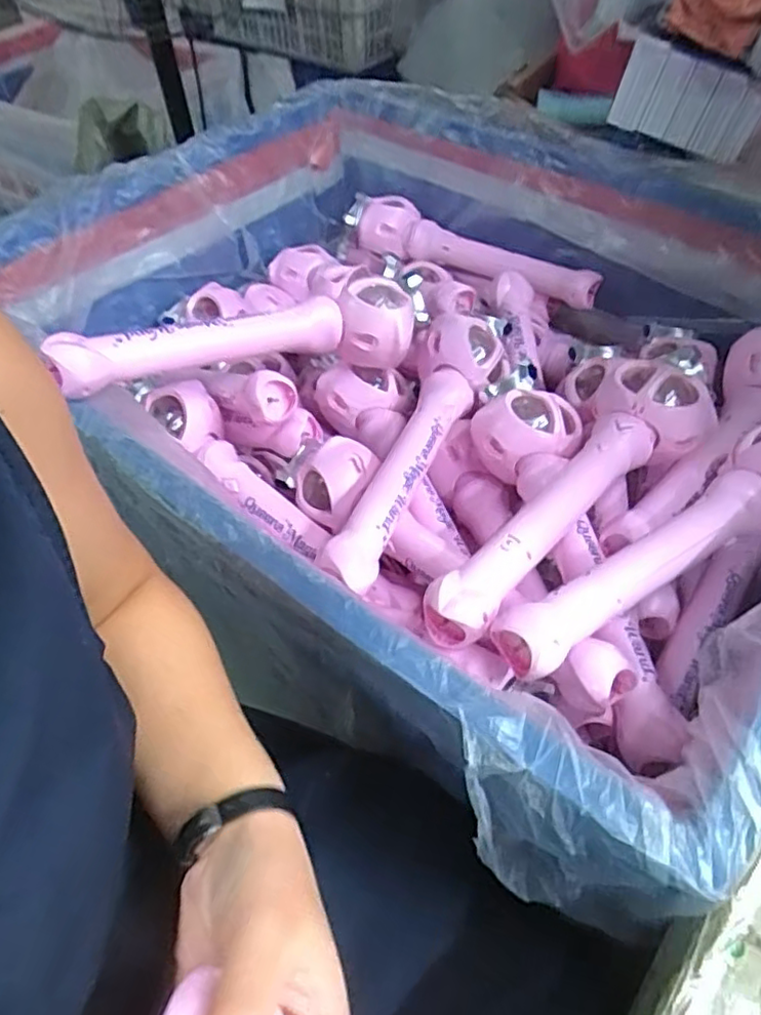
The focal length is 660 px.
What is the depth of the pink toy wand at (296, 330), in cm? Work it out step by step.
Edges: (42, 356), (413, 320)
Physical size ≈ 32.2 cm
Apparent size = √((413 − 42)² + (356 − 320)²) = 373 px
Depth = focal length × physical size / apparent size = 660 × 32.2 / 373 = 57.0 cm
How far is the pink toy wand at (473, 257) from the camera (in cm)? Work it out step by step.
Edges: (352, 216), (601, 283)
Physical size ≈ 32.8 cm
Apparent size = √((601 − 352)² + (283 − 216)²) = 258 px
Depth = focal length × physical size / apparent size = 660 × 32.8 / 258 = 83.9 cm
